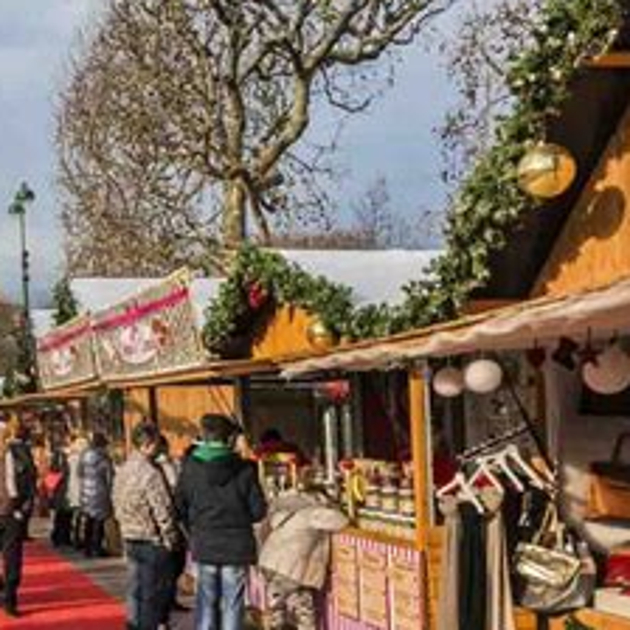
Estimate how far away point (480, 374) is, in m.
6.750
